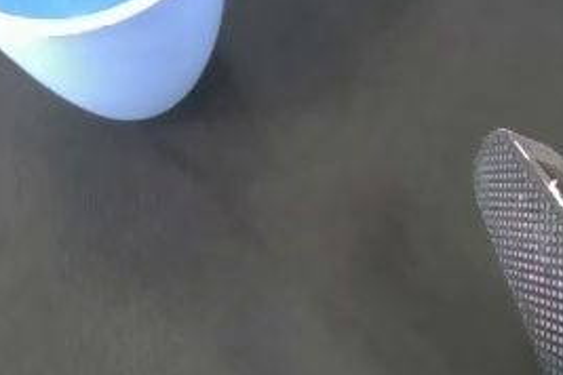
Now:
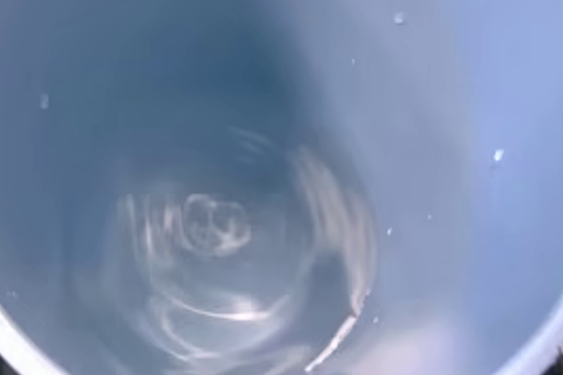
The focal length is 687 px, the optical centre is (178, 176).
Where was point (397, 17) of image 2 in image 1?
out of view
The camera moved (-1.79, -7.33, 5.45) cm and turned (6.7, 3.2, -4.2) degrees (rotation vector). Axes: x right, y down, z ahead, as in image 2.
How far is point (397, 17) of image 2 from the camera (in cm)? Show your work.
Same point in image 1: out of view, so can't triangulate
Estimated depth ≈ 10.8 cm
